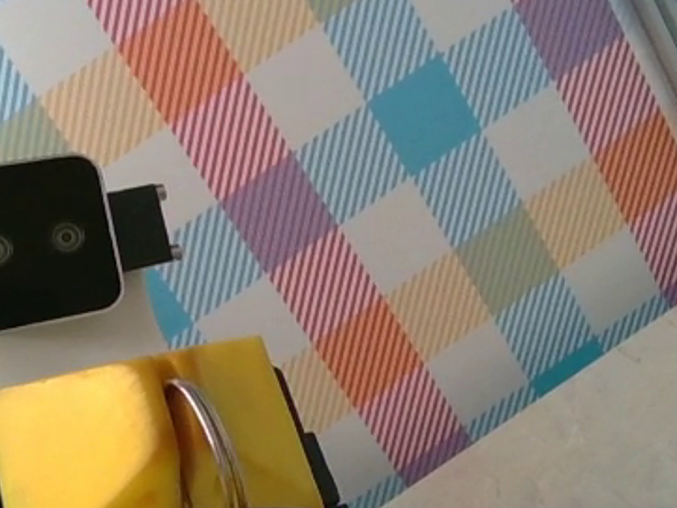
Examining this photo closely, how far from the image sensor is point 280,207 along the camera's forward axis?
0.728 meters

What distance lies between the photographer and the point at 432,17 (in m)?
0.742

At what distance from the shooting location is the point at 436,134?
0.759 metres

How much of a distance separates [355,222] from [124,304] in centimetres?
56.8

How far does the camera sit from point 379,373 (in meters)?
0.779

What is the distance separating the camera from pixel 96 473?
0.315ft

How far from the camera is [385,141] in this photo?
0.747 metres

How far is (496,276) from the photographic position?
31.39 inches

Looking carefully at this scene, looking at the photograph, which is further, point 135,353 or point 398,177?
point 398,177

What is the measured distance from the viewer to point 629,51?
799 mm

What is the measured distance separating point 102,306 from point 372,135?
0.581 metres

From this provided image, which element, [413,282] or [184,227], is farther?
[413,282]

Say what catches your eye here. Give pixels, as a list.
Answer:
- keyring [216, 437]

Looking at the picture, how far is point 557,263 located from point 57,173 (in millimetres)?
700

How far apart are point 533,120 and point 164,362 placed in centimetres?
73.3

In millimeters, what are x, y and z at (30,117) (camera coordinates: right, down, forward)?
(-284, -127, 658)

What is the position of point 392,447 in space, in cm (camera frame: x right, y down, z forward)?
(5.7, 20.7, 79.4)

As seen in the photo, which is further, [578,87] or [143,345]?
[578,87]
